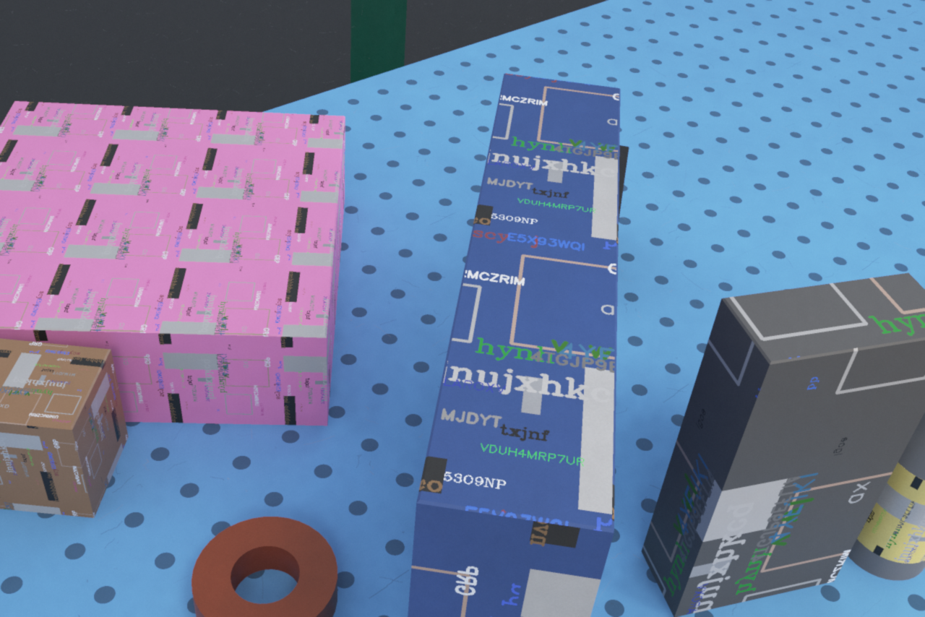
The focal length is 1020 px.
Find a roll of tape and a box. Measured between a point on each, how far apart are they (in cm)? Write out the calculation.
Roll of tape: at (264, 553), depth ≈ 49.3 cm
Box: at (788, 439), depth ≈ 42.5 cm
Offset in the image plane ≈ 24.0 cm
Depth offset = 49.3 - 42.5 = 6.8 cm
Straight-line distance = √(offset in the image plane² + depth offset²) = √(24.0² + 6.8²) = 24.9 cm
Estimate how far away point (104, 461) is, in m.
0.523
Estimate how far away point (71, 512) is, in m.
0.515
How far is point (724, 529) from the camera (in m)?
0.458
